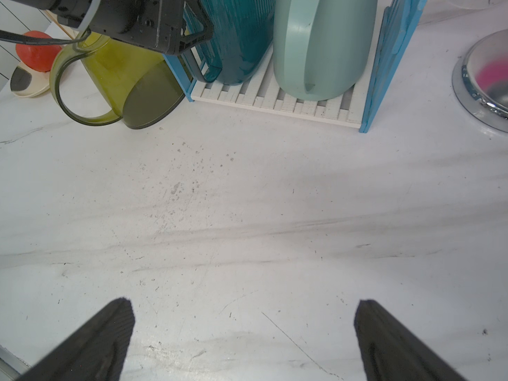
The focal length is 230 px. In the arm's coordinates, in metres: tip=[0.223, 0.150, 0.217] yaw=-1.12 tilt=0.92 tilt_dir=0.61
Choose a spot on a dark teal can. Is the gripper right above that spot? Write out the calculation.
Dark teal can: pixel (237, 23)
Where the gripper would land: (282, 302)
Gap right in the picture ≈ -0.034 m
Gap up in the picture ≈ 0.305 m
Picture right, in the arm's axes = (cos(yaw), sin(yaw)) = (cos(-1.12), sin(-1.12)) = (0.436, -0.900)
Picture up, in the arm's axes = (-sin(yaw), cos(yaw)) = (0.900, 0.436)
Move = gap right × picture right + gap up × picture up = -0.034 × (0.436, -0.900) + 0.305 × (0.900, 0.436) = (0.260, 0.164) m
Goal = tip + move = (0.223, 0.150) + (0.260, 0.164) = (0.483, 0.314) m
Distance to move = √(0.260² + 0.164²) = 0.307 m
Lined up (within 0.02 m)? 0.307 ≥ 0.02, so no
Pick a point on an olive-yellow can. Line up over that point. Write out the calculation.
Olive-yellow can: pixel (121, 74)
Where the gripper would land: (282, 302)
Gap right in the picture ≈ -0.228 m
Gap up in the picture ≈ 0.297 m
Picture right, in the arm's axes = (cos(yaw), sin(yaw)) = (cos(-1.12), sin(-1.12)) = (0.436, -0.900)
Picture up, in the arm's axes = (-sin(yaw), cos(yaw)) = (0.900, 0.436)
Move = gap right × picture right + gap up × picture up = -0.228 × (0.436, -0.900) + 0.297 × (0.900, 0.436) = (0.168, 0.335) m
Goal = tip + move = (0.223, 0.150) + (0.168, 0.335) = (0.391, 0.485) m
Distance to move = √(0.168² + 0.335²) = 0.375 m
Lined up before the move (within 0.02 m)? 0.375 ≥ 0.02, so no
